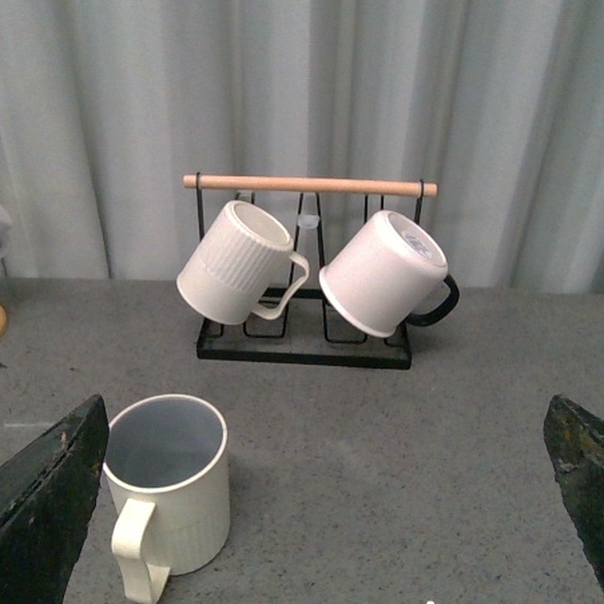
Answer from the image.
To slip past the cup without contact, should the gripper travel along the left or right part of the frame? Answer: right
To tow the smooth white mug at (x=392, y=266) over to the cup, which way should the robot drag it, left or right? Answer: left
